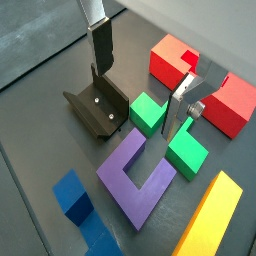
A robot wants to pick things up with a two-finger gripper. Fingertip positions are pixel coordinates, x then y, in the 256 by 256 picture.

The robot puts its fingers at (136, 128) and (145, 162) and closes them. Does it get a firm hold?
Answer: No

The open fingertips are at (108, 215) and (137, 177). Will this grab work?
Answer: Yes

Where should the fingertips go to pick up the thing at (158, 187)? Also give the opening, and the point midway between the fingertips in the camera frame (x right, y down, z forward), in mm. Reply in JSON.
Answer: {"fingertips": [[110, 211], [134, 180]], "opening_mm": 58, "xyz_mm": [-4, 89, 275]}

